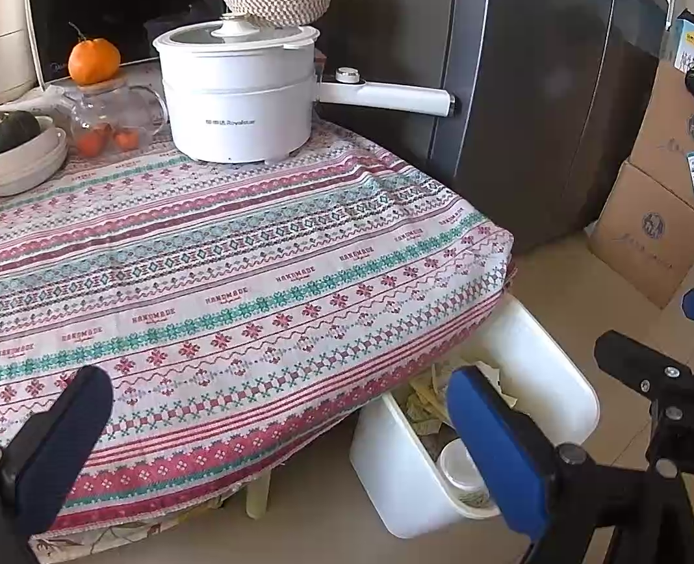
farthest of the patterned tablecloth at x=166, y=277 and the spot at pixel x=620, y=195 ... spot at pixel x=620, y=195
the squash at x=8, y=134 camera range (meters) ... 0.392
depth to the spot at pixel x=373, y=301 (meters) ... 0.371
camera-to-white electric pot at x=240, y=99 distance (meters) ... 0.441
the bin at x=406, y=498 range from camera (meters) ... 0.384
the spot at pixel x=171, y=275 depth (from camera) (meters) ... 0.367
viewer distance to the spot at pixel x=114, y=536 (meters) ... 0.227
the spot at pixel x=616, y=310 range from camera (meters) ... 0.867
